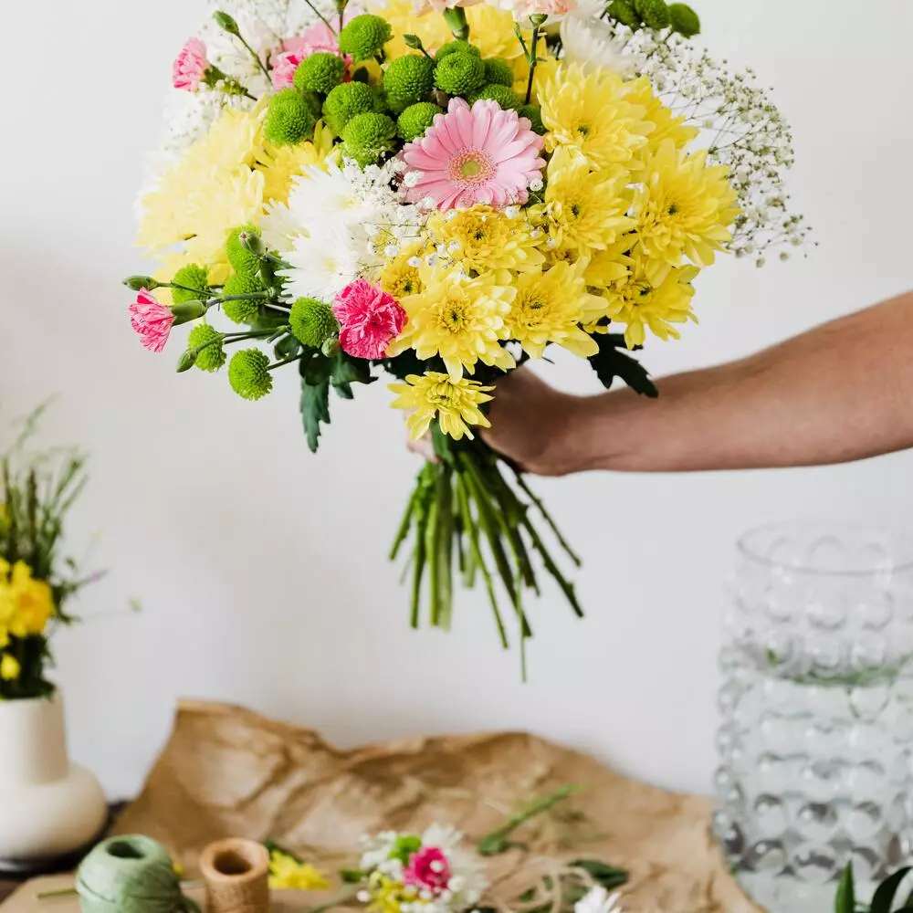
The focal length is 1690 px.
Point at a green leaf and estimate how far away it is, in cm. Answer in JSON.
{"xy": [314, 409], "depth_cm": 112.9}
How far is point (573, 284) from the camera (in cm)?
99.5
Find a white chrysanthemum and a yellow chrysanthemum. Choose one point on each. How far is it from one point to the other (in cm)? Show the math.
White chrysanthemum: pixel (323, 262), depth ≈ 100.8 cm
Yellow chrysanthemum: pixel (206, 192), depth ≈ 106.9 cm
Gap in the image plane ≈ 9.4 cm
Depth gap = 106.9 − 100.8 = 6.1 cm
Straight-line distance = √(gap in the image plane² + depth gap²) = √(9.4² + 6.1²) = 11.2 cm
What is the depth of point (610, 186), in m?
0.999
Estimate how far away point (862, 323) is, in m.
1.223
